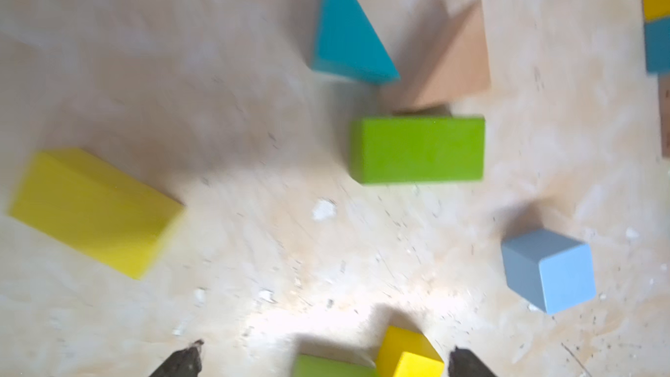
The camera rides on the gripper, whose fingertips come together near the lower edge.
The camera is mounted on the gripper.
Looking at the image, is the green bar at (407, 149) situated on the gripper's left or right? Right
How far must I push the gripper forward so the fingertips line up with the green bar at (407, 149)? 8.0 centimeters
For the next grasp on the yellow cube at (410, 366), shift left or shift right? Right
Relative to the gripper, where exactly is the larger yellow block at (79, 201): left/right, above/below, ahead/behind? Left by 10.0 centimeters, up by 2.0 centimeters, forward by 5.8 centimeters
Approach-axis distance from fingertips to the yellow cube at (410, 366), please. 5.1 centimeters
up or down, gripper frame, gripper line to the green bar at (407, 149), how far Up by 3.2 centimeters
